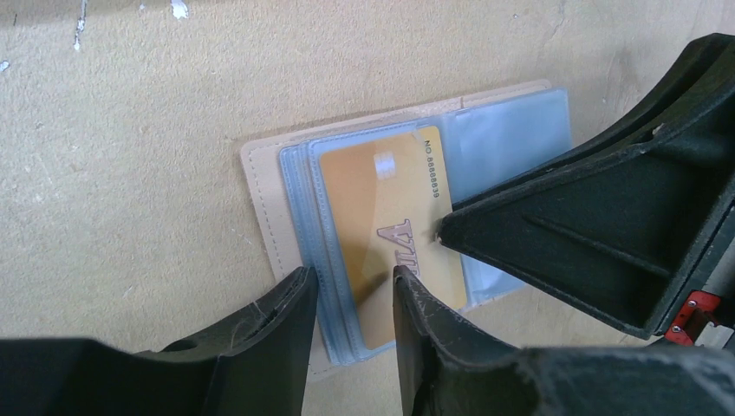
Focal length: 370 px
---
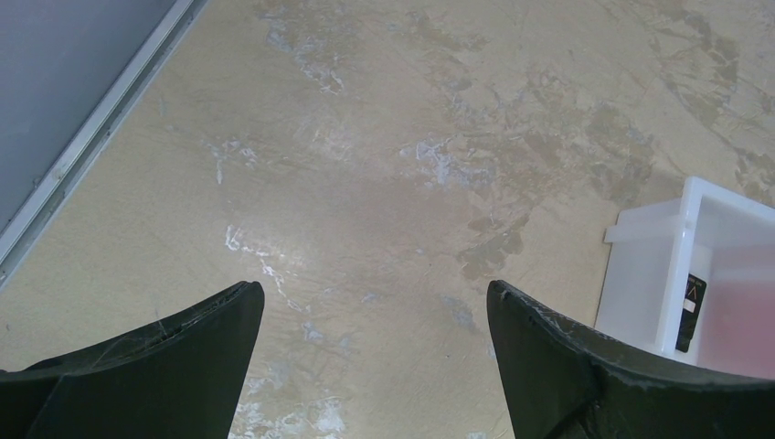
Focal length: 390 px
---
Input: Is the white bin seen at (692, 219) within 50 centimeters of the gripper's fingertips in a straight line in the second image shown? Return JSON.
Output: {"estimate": true}
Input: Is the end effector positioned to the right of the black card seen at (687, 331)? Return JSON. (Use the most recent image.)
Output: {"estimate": false}
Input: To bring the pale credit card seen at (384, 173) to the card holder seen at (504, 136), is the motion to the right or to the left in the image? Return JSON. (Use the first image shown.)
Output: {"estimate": "right"}
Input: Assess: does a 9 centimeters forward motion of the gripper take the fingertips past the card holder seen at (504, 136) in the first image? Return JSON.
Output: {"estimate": true}
